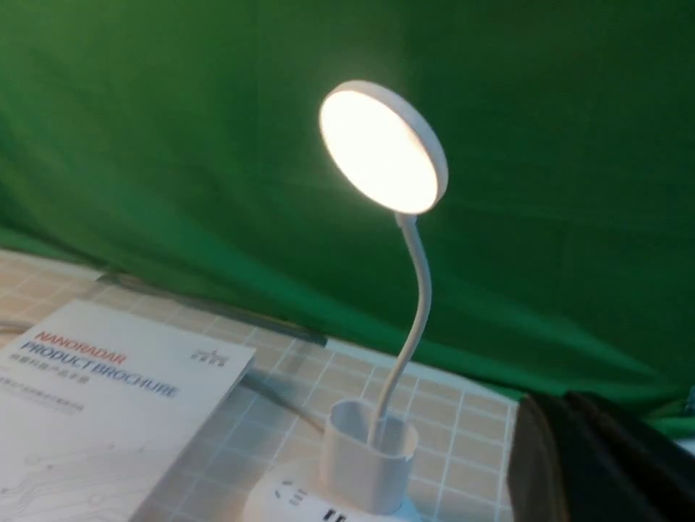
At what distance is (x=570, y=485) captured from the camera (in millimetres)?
90

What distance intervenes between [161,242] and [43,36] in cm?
26.7

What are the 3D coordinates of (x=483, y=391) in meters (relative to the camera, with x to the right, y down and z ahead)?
(0.141, 0.136, 0.695)

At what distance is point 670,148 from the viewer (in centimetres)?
59.0

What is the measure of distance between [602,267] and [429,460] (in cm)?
24.6

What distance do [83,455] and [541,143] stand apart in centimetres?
47.4

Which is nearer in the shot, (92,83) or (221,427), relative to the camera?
(221,427)

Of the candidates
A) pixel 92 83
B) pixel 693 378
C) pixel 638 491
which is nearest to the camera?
pixel 638 491

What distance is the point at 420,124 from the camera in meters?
0.338

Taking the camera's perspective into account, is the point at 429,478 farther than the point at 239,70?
No

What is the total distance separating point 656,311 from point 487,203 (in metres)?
0.188

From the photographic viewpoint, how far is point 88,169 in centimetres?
77.4

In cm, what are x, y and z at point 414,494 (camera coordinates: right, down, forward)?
(5.6, 19.6, 55.3)

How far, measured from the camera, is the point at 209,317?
73.7 centimetres

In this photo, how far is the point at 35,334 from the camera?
598 millimetres

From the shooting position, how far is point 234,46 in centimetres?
66.8

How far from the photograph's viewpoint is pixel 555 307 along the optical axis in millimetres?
670

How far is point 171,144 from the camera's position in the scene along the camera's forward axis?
730 millimetres

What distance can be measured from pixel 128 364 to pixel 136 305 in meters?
0.167

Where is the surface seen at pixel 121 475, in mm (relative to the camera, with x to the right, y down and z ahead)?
(-165, 157, 472)

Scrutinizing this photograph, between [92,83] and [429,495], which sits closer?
[429,495]

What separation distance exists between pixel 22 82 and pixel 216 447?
0.504 m

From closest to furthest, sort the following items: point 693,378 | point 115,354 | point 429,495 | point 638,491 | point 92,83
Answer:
point 638,491 → point 429,495 → point 115,354 → point 693,378 → point 92,83
